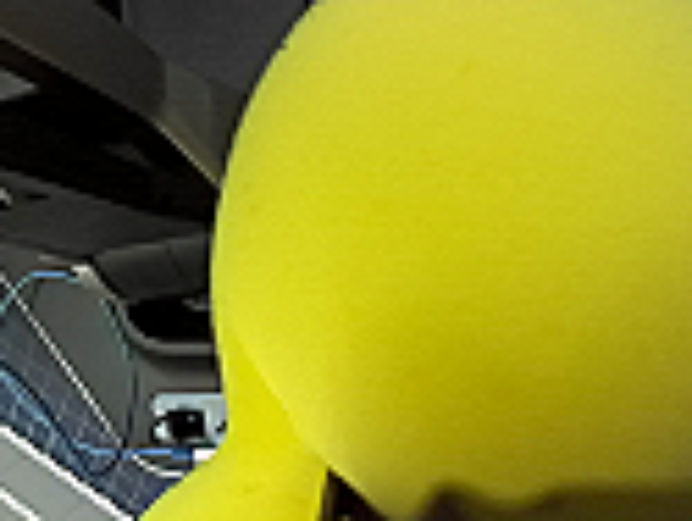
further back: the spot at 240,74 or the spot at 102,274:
the spot at 240,74
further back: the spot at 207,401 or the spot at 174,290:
the spot at 207,401
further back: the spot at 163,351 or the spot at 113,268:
the spot at 163,351
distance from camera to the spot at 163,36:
40.9 centimetres
